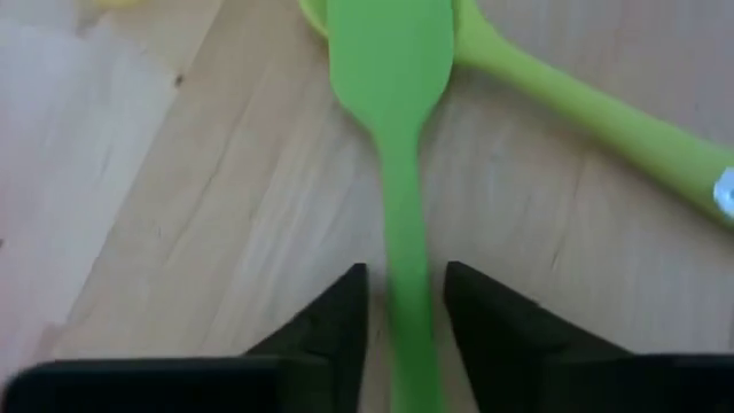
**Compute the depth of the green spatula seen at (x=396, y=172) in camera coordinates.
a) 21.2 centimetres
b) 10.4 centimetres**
b

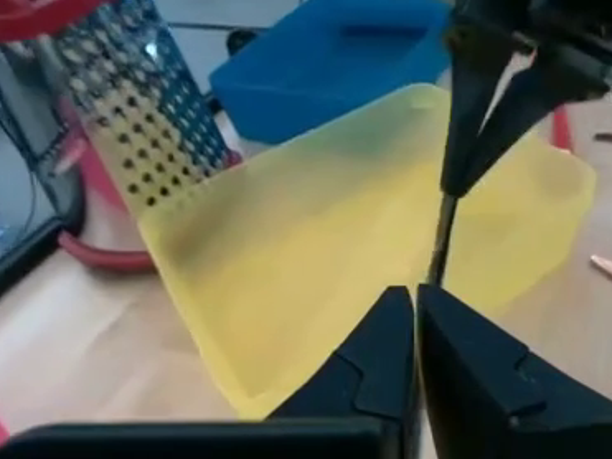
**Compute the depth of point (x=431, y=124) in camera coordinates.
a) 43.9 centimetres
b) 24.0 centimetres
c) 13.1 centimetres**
a

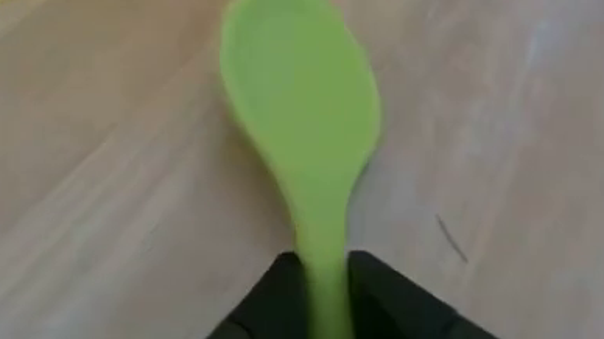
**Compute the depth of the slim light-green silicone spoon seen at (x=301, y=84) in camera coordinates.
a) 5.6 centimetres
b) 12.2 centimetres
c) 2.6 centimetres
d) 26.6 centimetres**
b

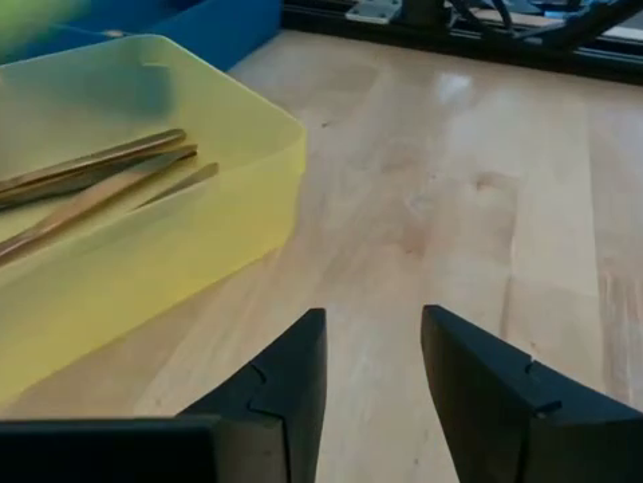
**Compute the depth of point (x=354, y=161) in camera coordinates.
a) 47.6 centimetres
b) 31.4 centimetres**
b

